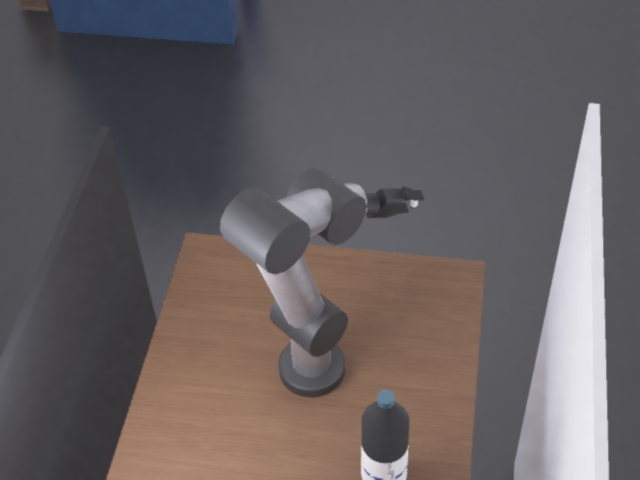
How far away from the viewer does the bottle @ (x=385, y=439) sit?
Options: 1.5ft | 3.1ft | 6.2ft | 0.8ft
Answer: 6.2ft
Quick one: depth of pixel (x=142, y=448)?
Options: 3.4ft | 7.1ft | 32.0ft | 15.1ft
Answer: 7.1ft
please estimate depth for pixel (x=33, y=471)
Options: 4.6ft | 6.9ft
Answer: 6.9ft
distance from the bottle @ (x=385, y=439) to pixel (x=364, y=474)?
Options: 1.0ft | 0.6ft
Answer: 0.6ft
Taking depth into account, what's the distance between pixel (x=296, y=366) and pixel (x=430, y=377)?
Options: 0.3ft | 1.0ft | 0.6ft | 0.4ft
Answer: 1.0ft
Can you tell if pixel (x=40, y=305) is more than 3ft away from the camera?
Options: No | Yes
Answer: Yes
